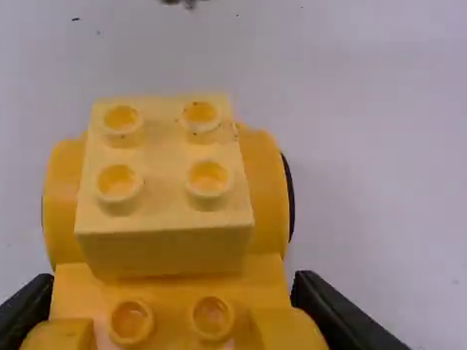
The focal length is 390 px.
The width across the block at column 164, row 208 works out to 0.031 m.
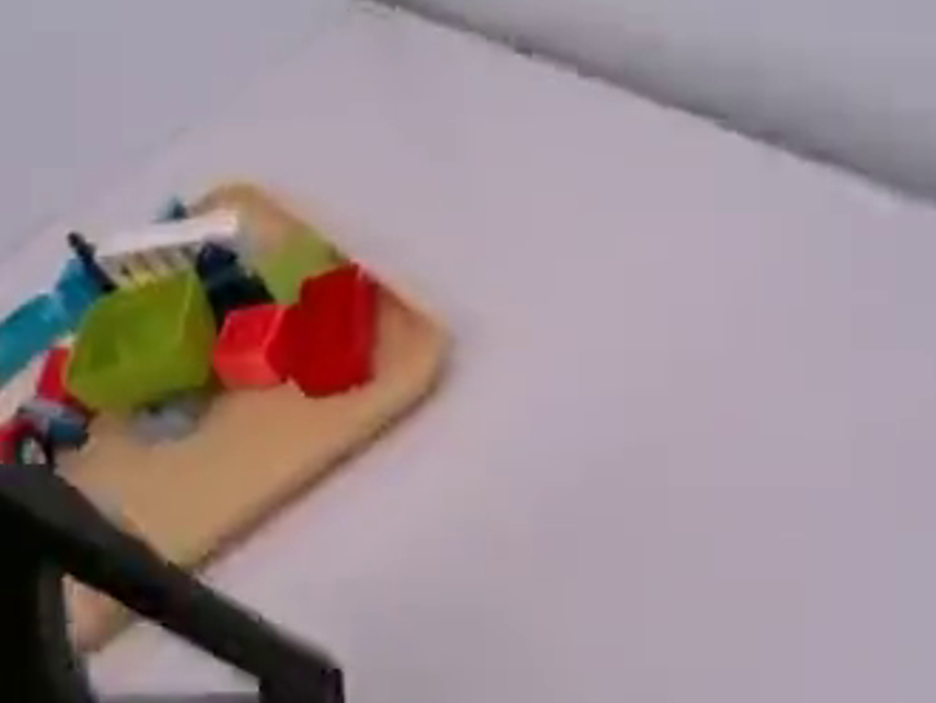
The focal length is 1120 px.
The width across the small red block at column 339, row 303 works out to 0.038 m.
